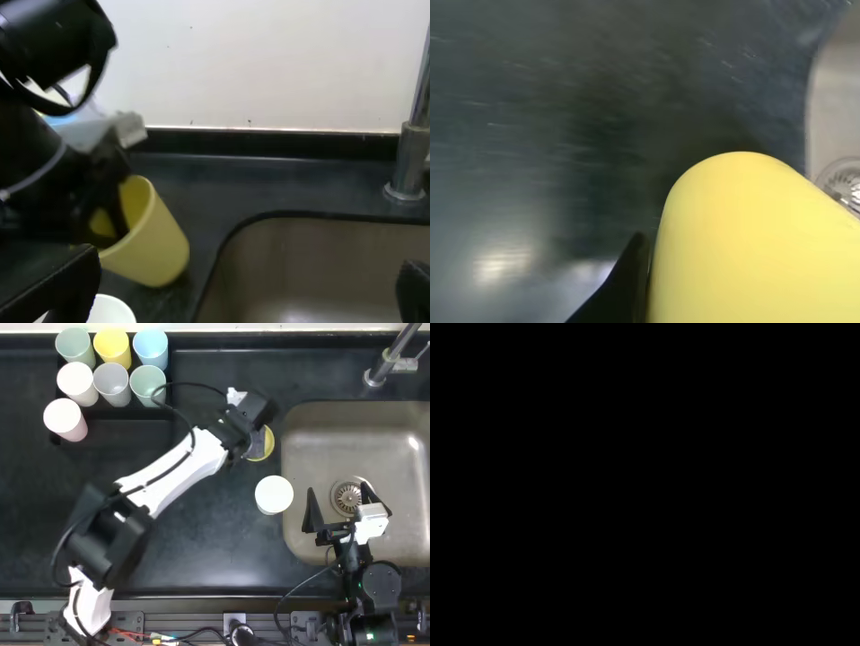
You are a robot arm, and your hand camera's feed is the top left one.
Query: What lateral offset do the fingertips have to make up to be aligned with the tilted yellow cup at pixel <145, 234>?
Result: left 3.4 inches
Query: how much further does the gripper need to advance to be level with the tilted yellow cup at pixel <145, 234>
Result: 4.5 inches
